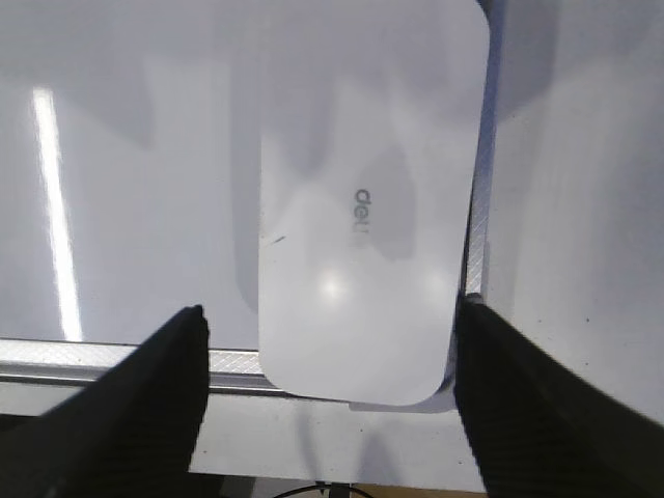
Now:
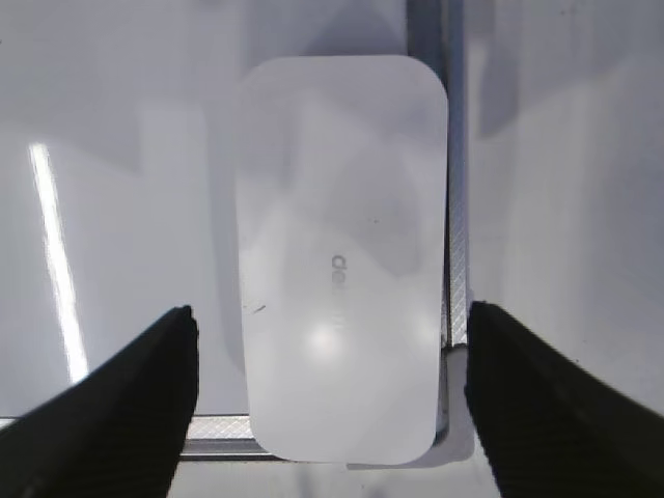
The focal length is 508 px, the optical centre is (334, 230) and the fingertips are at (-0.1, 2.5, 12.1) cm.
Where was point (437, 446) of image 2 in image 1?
[442, 392]
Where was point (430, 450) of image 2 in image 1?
[434, 395]
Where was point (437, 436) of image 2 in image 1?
[444, 381]
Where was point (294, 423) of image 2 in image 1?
[304, 359]
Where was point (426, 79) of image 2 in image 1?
[472, 15]
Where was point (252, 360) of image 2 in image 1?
[267, 293]
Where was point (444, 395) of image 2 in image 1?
[454, 345]
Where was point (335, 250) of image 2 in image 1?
[360, 186]
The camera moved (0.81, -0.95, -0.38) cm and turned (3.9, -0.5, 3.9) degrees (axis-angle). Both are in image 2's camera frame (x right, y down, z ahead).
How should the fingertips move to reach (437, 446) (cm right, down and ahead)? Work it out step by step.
Same point in image 1: (442, 392)
Lens distortion: small
Corrected for the turn = (442, 392) rotated by (-3.9, 0.5, -3.9) degrees = (462, 423)
Parallax in x = 462 - 437 = 25 px
Pixels from centre = 462 - 334 = 128 px
Depth = (focal length * move right - pixels from centre * move ahead) / parallax = (508 * 0.81 - 128 * (-0.38)) / 25 = (411.48 - (-48.64)) / 25 = 460.12 / 25 = 18.4 cm
Right of the camera = (x - centre x) * depth / focal length = (437 - 334) * 18.4 / 508 = 3.7 cm
Down from the camera = (y - centre y) * depth / focal length = (446 - 230) * 18.4 / 508 = 7.8 cm
From the fingertips = (right, down, depth) - fingertips = (3.7, 7.8, 18.4) - (-0.1, 2.5, 12.1) = (3.8, 5.3, 6.3) cm
Between the fingers? no
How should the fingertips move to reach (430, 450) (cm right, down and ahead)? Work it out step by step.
Same point in image 1: (434, 395)
Lens distortion: small
Corrected for the turn = (434, 395) rotated by (-3.9, 0.5, -3.9) degrees = (454, 427)
Parallax in x = 454 - 430 = 24 px
Pixels from centre = 454 - 334 = 120 px
Depth = (focal length * move right - pixels from centre * move ahead) / parallax = (508 * 0.81 - 120 * (-0.38)) / 24 = (411.48 - (-45.6)) / 24 = 457.08 / 24 = 19.0 cm
Right of the camera = (x - centre x) * depth / focal length = (430 - 334) * 19.0 / 508 = 3.6 cm
Down from the camera = (y - centre y) * depth / focal length = (450 - 230) * 19.0 / 508 = 8.2 cm
From the fingertips = (right, down, depth) - fingertips = (3.6, 8.2, 19.0) - (-0.1, 2.5, 12.1) = (3.7, 5.7, 6.9) cm
Between the fingers? no
